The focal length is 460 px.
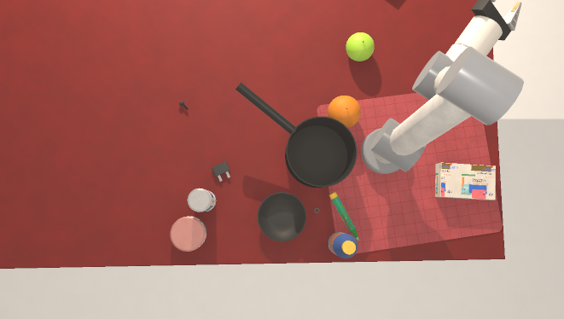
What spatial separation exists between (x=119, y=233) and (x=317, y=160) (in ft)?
1.74

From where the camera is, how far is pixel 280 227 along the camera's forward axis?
1.17m

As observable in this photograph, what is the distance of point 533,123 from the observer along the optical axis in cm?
195.0

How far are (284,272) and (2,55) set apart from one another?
3.943 feet

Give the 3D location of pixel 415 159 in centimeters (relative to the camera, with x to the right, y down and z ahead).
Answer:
(30.0, -0.1, 103.6)

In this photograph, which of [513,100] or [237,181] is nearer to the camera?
[513,100]

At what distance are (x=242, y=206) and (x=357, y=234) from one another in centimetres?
29.8

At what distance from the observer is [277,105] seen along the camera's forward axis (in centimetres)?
120.9

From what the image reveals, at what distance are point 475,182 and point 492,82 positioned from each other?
0.53 meters

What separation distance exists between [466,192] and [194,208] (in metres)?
0.68

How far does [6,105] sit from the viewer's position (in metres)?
1.17

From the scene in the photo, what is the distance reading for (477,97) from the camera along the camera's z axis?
717mm

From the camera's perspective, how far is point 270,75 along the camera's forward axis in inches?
47.88

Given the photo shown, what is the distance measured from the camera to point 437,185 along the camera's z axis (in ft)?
3.90

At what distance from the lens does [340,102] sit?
114.1 cm

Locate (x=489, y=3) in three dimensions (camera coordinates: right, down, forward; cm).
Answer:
(39.6, -29.7, 88.5)

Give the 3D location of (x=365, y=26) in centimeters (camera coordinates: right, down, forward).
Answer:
(22.4, -35.8, 124.4)

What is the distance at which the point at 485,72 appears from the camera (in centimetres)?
70.8

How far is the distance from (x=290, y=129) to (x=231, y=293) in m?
0.95
